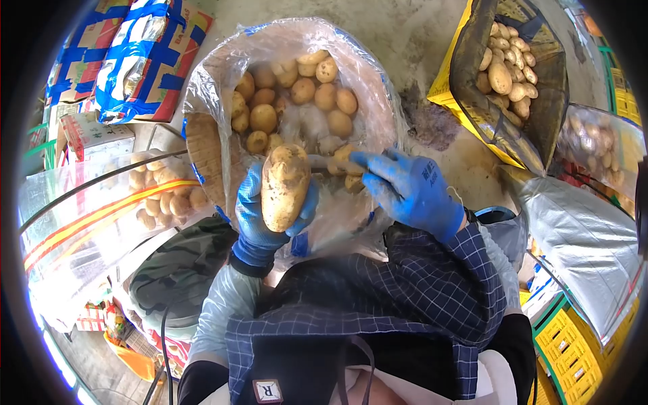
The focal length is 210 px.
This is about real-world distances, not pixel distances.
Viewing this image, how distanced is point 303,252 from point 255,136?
322 millimetres

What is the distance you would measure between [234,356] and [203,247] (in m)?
0.28

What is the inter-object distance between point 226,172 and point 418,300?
0.43 m

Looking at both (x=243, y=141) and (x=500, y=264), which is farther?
(x=243, y=141)

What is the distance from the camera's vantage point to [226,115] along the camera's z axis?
38.3 cm

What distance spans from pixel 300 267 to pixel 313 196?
0.902 ft

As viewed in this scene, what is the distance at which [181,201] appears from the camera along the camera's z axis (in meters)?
0.49

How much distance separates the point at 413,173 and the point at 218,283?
1.027 feet

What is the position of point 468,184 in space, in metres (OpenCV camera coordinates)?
(0.459, -0.083, 0.613)

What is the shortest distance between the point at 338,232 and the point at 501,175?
25.85 inches

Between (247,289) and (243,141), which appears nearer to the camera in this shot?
(247,289)

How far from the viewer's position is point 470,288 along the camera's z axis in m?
0.18

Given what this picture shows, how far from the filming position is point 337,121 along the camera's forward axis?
517 millimetres

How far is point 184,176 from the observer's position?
19.26 inches

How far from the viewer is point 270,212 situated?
0.23 metres

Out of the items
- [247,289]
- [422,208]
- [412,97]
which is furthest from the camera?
[412,97]

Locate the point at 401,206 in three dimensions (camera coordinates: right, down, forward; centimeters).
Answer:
(7.7, -0.2, 23.7)

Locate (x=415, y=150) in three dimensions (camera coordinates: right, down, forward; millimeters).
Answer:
(239, -176, 575)

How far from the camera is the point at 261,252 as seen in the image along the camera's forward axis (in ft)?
0.89

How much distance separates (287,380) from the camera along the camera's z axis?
0.15 meters

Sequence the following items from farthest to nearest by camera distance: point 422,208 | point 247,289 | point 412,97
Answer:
point 412,97, point 247,289, point 422,208

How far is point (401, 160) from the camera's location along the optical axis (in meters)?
0.23

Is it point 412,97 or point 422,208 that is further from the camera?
point 412,97
